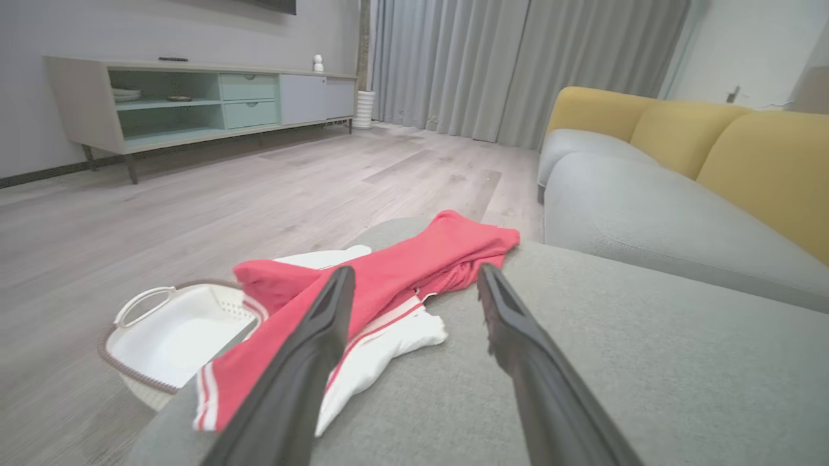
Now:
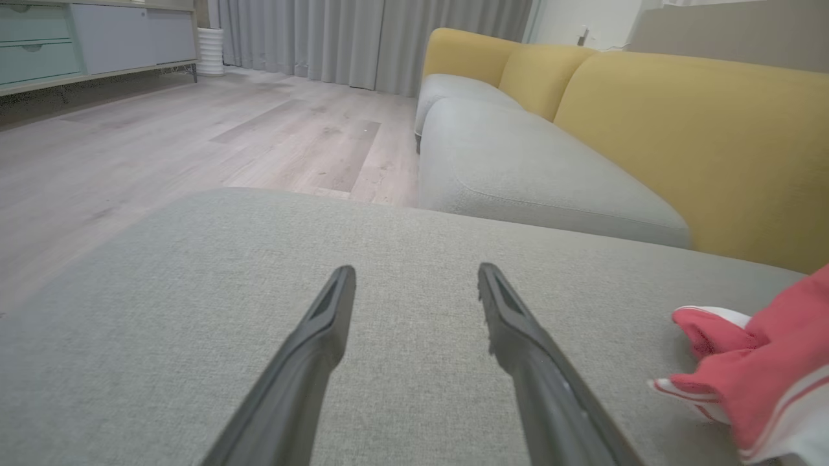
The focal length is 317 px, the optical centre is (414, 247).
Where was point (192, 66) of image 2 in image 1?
[348, 121]
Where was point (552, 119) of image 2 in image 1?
[694, 177]
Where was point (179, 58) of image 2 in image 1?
[342, 114]
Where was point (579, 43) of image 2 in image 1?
[728, 100]
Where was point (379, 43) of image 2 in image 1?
[505, 101]
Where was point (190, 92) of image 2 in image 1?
[346, 141]
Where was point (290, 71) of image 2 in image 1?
[422, 126]
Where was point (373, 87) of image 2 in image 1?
[495, 140]
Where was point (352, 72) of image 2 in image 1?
[477, 126]
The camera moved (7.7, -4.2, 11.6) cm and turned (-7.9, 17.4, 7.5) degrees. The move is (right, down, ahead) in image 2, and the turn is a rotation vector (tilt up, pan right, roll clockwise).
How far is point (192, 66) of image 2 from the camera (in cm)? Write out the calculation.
Match in image 1: (348, 121)
Lens distortion: too large to triangulate
Depth by eye ≈ 241.0 cm
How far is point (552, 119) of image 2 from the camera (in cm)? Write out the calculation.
Match in image 1: (694, 177)
Lens distortion: too large to triangulate
Depth by eye ≈ 157.4 cm
